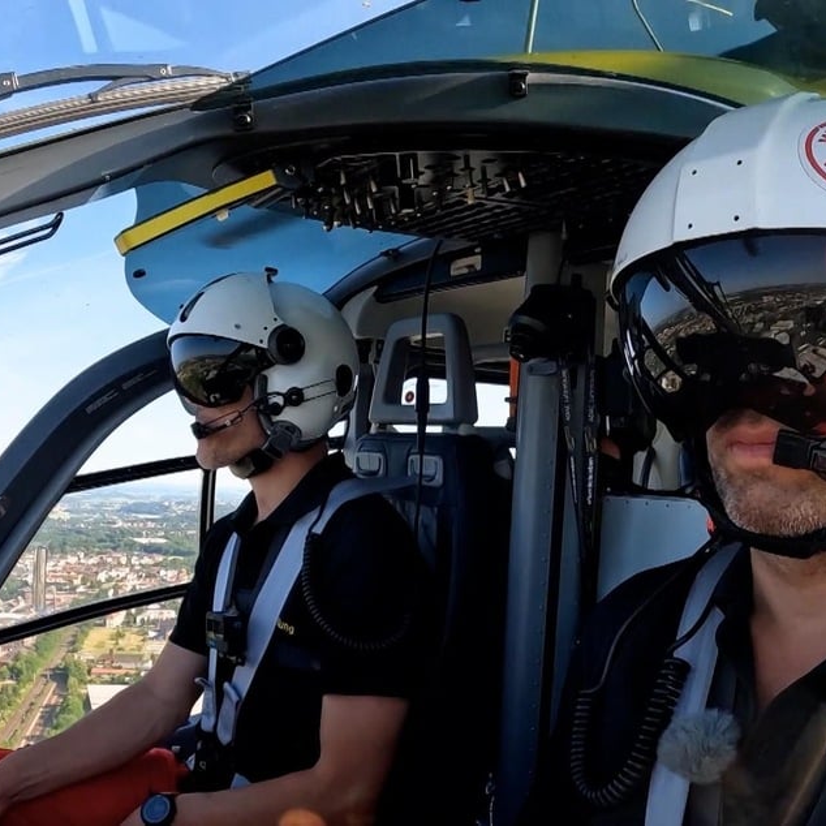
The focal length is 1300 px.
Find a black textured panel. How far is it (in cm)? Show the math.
Position in the image: (470, 192)
Endpoints: (291, 192), (640, 192)
Size in pixels = 640 - 291 = 349 px
Real size ~ 39.7 cm
Distance = focal length * real size / size in pixels = 1300 * 39.7 / 349 = 147.9 cm
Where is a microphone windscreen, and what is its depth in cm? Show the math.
Position in the image: (700, 745)
Endpoints: (661, 762), (740, 727)
Size in pixels = sqrt((740 - 661)**2 + (762 - 727)**2) = 86 px
Real size ~ 5.7 cm
Distance = focal length * real size / size in pixels = 1300 * 5.7 / 86 = 86.2 cm
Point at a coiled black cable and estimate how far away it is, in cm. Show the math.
Position in the image: (653, 705)
Endpoints: (593, 804), (715, 536)
Size in pixels = sqrt((715 - 593)**2 + (804 - 536)**2) = 294 px
Real size ~ 20.6 cm
Distance = focal length * real size / size in pixels = 1300 * 20.6 / 294 = 91.1 cm
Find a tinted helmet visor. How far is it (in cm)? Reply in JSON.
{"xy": [797, 327], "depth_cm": 87.7}
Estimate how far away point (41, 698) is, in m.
1.94
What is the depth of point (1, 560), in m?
1.96
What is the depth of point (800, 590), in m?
0.92
